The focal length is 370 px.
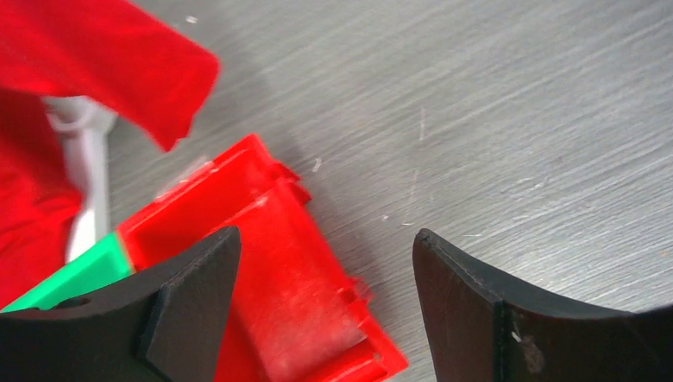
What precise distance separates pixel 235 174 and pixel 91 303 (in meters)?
0.19

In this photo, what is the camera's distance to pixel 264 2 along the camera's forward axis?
0.36 meters

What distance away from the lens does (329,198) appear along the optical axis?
30.6 centimetres

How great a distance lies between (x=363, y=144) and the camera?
30.9 cm

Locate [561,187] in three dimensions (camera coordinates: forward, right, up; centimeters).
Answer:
(27.1, 16.3, 0.3)

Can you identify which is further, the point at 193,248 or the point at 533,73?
the point at 533,73

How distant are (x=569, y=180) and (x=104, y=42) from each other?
0.991ft

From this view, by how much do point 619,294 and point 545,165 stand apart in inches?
3.88

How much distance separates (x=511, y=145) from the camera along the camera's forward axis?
0.932 ft

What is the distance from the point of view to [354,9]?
0.34 m

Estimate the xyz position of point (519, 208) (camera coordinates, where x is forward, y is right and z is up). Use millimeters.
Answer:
(274, 134, -13)

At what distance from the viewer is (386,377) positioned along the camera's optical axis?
0.771 ft

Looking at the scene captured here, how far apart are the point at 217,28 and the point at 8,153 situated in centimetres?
21.0

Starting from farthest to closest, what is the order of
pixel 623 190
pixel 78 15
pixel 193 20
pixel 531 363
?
1. pixel 193 20
2. pixel 623 190
3. pixel 78 15
4. pixel 531 363

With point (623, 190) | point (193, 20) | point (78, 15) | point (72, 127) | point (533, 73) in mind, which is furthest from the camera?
point (193, 20)

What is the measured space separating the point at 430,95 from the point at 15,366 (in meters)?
0.30

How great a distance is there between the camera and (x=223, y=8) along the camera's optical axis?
1.203ft

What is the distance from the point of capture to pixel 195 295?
101mm

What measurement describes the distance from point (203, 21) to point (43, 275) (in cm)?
28.3

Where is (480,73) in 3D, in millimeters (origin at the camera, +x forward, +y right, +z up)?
(300, 115, 95)

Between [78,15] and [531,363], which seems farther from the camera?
[78,15]

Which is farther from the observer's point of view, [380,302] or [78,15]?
[380,302]

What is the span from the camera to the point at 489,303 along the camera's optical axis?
7.9 centimetres
